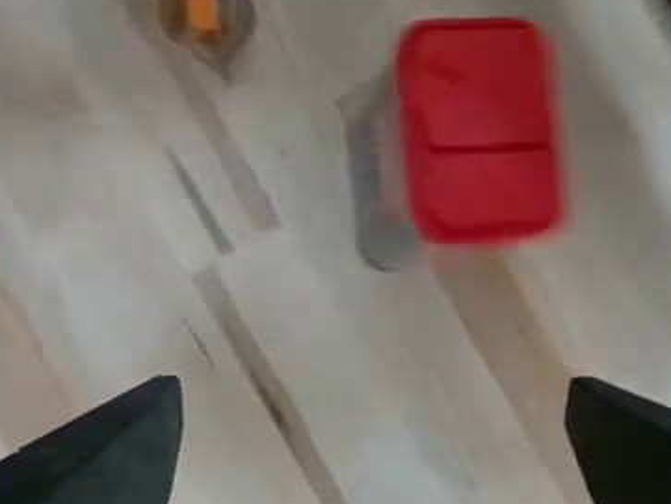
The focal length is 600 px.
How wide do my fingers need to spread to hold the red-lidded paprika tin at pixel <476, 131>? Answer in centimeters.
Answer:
6.5 cm
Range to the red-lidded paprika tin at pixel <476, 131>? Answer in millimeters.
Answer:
169 mm
